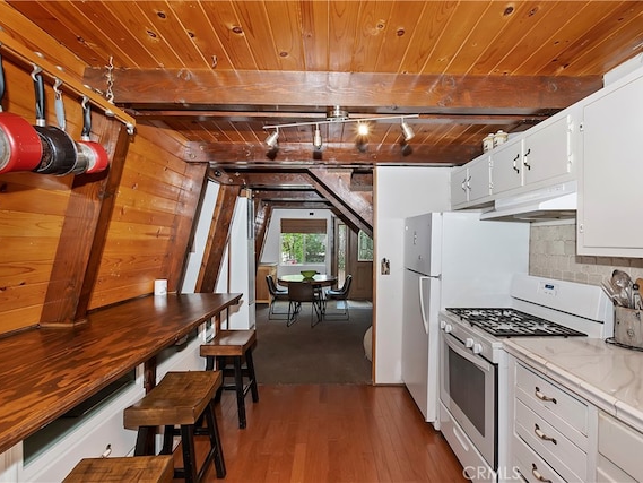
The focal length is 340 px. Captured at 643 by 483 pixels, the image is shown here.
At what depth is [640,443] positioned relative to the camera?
0.98 meters

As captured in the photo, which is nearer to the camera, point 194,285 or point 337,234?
point 194,285

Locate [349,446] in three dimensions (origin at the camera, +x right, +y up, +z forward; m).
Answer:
(0.21, -1.49, 2.46)

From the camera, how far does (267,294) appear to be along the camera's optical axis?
784 centimetres

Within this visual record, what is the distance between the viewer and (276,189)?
5532 mm

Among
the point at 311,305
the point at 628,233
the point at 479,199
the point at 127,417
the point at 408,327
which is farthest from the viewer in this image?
the point at 311,305

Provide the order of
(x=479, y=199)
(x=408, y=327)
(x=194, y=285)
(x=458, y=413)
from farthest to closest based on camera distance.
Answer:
(x=194, y=285) → (x=408, y=327) → (x=479, y=199) → (x=458, y=413)

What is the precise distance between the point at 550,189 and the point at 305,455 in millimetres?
2291

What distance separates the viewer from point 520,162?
81.1 inches

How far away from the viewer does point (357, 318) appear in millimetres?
6513

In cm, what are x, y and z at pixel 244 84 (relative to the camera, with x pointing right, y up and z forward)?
(-39, 80, 175)

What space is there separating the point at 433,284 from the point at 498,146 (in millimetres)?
1089

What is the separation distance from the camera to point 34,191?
1523 millimetres

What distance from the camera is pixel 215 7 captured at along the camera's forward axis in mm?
1287

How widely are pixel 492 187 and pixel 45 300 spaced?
2.83 meters

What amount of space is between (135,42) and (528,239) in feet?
9.08

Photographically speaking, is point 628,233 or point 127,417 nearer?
point 628,233

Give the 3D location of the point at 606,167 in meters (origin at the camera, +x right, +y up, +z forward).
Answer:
(1.24, 0.32, 1.42)

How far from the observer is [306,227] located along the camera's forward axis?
8526 millimetres

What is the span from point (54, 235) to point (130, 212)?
72 centimetres

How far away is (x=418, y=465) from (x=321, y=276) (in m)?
4.97

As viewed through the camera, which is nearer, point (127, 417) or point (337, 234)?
point (127, 417)

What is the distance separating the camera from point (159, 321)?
2044mm
